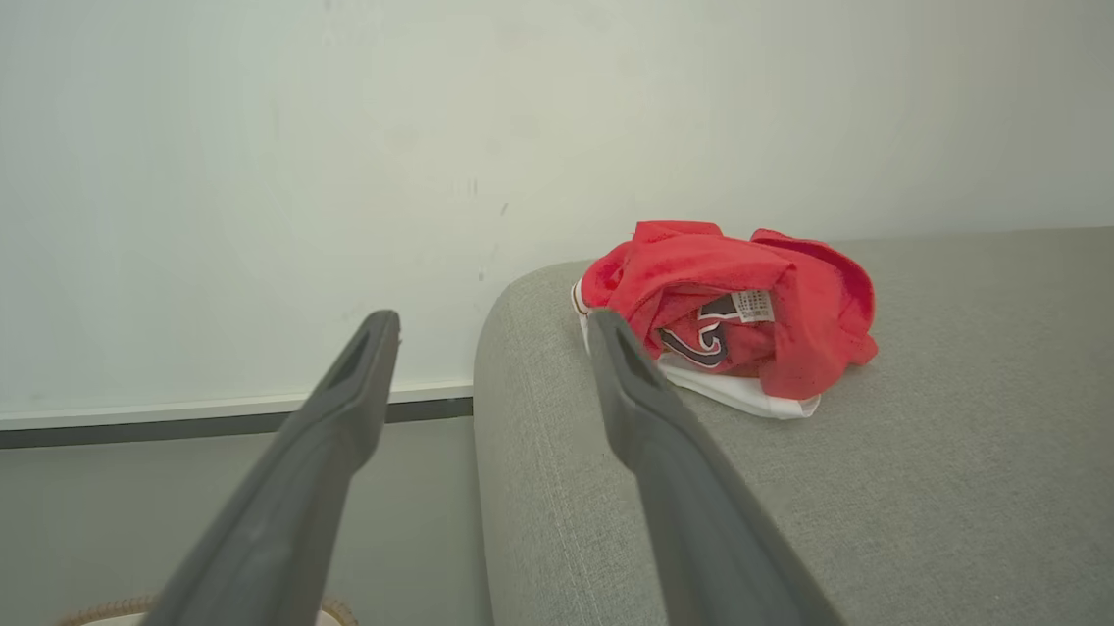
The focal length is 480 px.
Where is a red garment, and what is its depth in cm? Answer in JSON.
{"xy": [664, 279], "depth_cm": 26.5}
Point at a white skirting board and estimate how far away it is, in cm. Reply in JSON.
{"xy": [451, 389], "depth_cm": 74.3}
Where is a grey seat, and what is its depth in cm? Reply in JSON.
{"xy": [947, 490], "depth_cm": 23.5}
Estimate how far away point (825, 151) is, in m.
0.63
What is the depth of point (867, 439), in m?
0.27
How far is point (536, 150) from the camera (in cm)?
59.3
